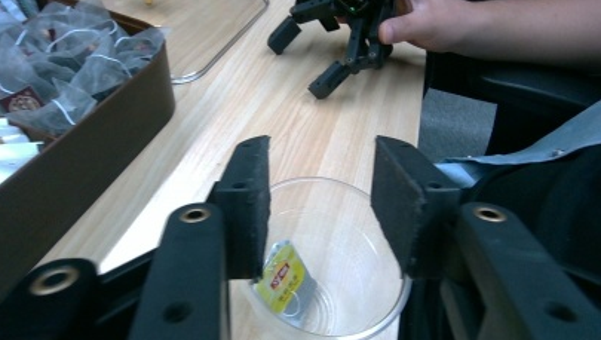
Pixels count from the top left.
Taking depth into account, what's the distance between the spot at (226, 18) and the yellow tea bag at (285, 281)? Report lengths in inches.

They're about 14.3 in apart.

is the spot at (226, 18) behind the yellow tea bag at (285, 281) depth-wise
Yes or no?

yes

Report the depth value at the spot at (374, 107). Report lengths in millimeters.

344 mm.

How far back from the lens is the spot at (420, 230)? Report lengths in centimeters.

About 8.2 cm from the camera.

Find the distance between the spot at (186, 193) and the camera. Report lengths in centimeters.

Roughly 24.1 cm from the viewpoint.

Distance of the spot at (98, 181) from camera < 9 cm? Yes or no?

no

